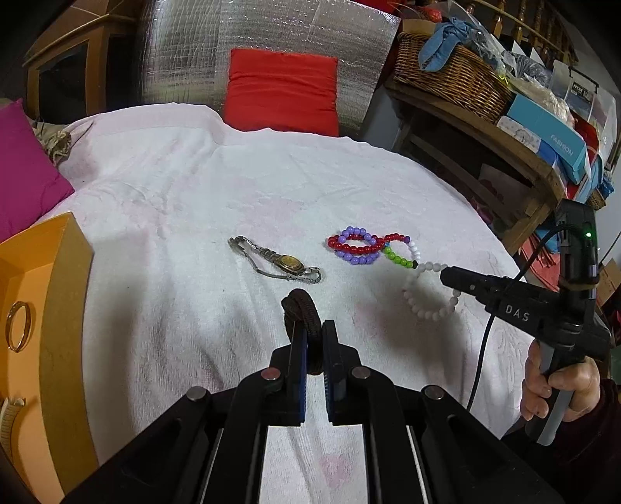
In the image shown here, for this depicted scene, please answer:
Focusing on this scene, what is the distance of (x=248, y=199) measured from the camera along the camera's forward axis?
31.0cm

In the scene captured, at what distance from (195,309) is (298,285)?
0.103 m

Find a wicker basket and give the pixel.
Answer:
(454, 72)

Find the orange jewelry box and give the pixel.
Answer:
(58, 310)

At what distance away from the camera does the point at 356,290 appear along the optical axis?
24.7cm

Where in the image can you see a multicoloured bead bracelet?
(402, 254)

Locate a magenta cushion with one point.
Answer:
(23,171)

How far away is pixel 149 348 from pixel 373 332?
20.4cm

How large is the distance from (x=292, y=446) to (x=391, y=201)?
400 mm

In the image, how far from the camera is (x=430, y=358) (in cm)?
20.9

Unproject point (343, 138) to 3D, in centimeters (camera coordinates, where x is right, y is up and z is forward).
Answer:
(10.0, 38.8, 64.3)

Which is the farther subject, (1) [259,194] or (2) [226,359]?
(1) [259,194]

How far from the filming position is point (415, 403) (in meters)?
0.060

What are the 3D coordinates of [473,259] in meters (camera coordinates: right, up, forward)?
(0.297, 0.012, 0.359)

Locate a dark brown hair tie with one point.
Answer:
(301, 314)

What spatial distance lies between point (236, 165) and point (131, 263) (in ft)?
0.849

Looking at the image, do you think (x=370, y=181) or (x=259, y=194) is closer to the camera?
(x=259, y=194)

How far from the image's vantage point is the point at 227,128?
0.504 meters

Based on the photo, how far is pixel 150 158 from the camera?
1.186 feet

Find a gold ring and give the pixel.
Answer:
(18, 327)

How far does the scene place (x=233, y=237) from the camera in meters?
0.259

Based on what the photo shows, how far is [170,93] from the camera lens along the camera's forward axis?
623 millimetres
